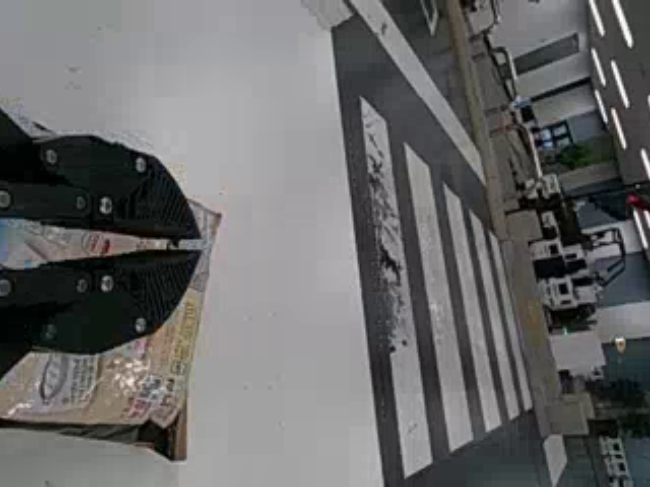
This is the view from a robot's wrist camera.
When you look at this picture and think about how far things are from the camera, which would you say is nearer, pixel (405,145) or pixel (602,141)? -> pixel (405,145)
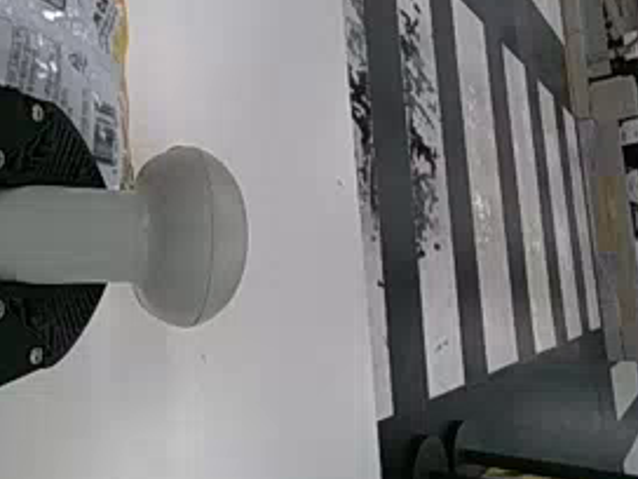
When you look at this picture and think about how far things are from the camera, which would you say is nearer, pixel (500,167) or pixel (57,81)? -> pixel (57,81)
